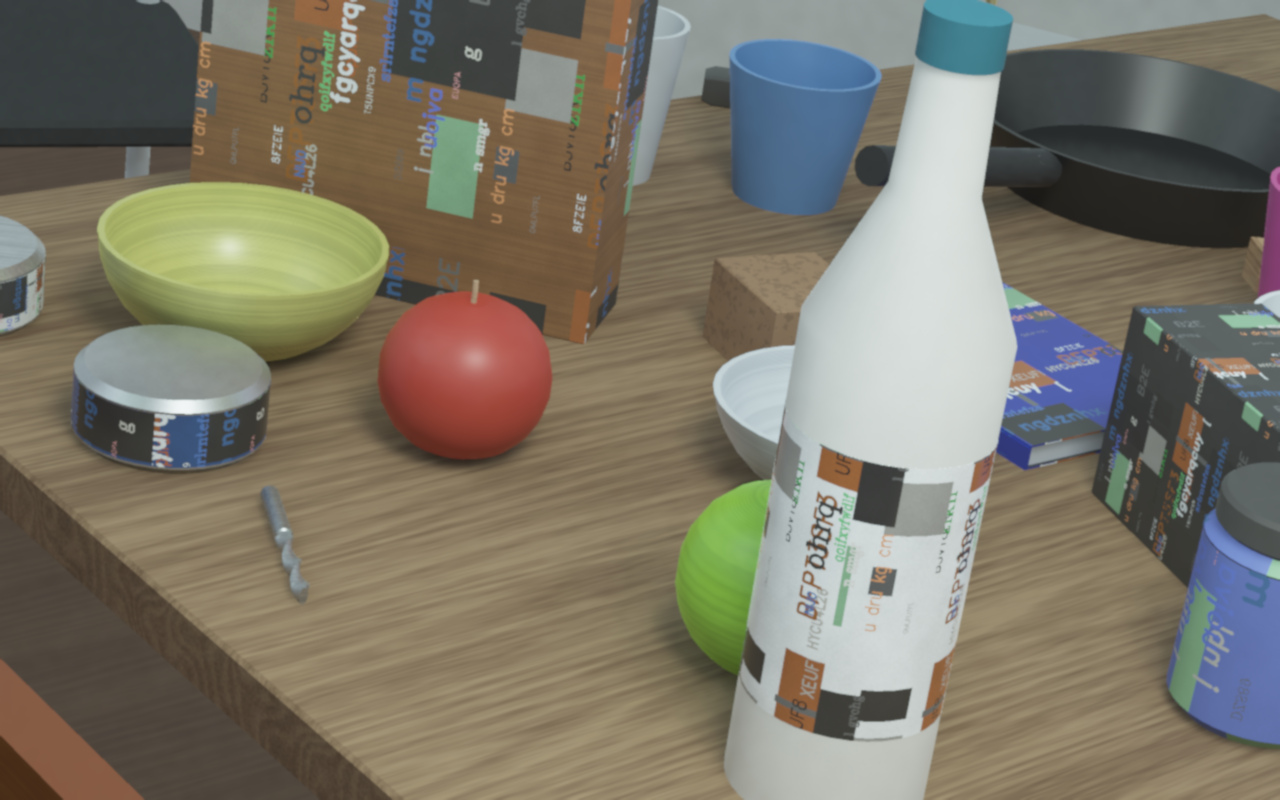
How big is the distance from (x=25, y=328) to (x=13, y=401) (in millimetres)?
78

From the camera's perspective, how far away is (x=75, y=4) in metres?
3.280

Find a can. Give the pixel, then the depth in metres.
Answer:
(170, 399), 1.201 metres

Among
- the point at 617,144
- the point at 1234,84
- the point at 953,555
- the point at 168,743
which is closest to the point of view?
the point at 953,555

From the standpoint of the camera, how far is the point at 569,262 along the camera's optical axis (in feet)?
4.527

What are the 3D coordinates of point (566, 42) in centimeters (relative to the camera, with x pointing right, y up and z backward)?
(-3.5, 16.8, -133.7)

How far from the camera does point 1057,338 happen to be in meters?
1.450

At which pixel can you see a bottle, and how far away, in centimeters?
[883,457], 96.7 centimeters

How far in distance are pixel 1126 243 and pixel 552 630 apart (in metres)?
0.607

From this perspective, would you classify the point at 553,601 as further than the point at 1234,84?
No

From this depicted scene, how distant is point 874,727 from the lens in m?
1.014

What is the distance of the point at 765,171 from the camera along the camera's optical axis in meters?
1.584

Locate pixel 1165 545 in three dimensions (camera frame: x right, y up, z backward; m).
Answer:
(0.233, -0.065, -1.260)

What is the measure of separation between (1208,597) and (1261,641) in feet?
0.090

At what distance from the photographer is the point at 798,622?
1004mm

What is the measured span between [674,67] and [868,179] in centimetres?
14.8

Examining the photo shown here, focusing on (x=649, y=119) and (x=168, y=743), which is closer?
(x=649, y=119)

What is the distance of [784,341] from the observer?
1361 millimetres

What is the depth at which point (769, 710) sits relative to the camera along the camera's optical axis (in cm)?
102.4
